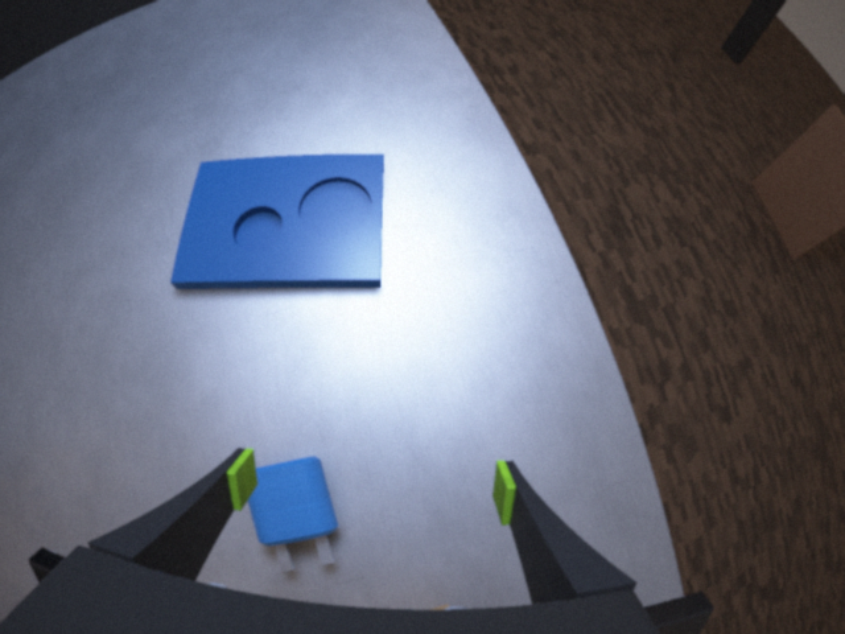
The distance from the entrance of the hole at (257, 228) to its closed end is 8 mm.
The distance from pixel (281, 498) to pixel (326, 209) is 173 mm.
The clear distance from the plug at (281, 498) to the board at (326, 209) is 98 mm.
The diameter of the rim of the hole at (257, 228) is 33 mm.
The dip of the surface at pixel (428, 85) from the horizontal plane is 0°.
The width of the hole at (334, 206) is 46 mm.
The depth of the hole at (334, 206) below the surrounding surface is 5 mm.
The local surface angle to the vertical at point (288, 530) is 90°.
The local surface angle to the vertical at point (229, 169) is 90°.
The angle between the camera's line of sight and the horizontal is 71°.
